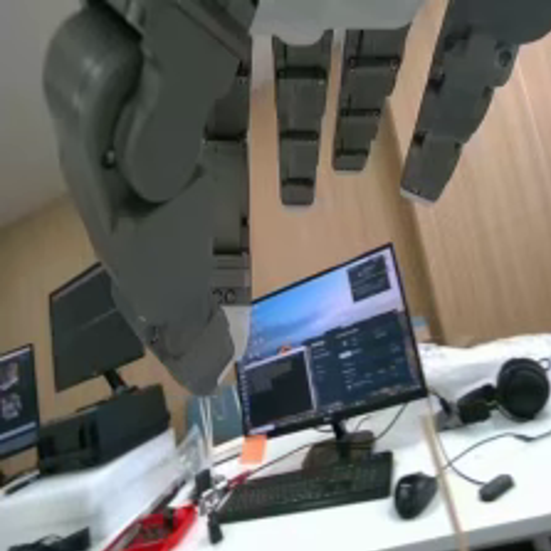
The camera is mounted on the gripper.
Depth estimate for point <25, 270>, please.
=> Approximately 3.39 metres.
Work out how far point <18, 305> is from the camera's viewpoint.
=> Somewhere near 3.38 metres.
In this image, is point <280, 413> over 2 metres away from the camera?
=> no
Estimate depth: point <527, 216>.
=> About 2.17 metres from the camera.
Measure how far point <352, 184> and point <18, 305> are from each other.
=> Best guess: 3.34 metres.
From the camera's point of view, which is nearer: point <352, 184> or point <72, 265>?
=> Point <352, 184> is nearer.
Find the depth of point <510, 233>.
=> Depth: 2.19 metres.
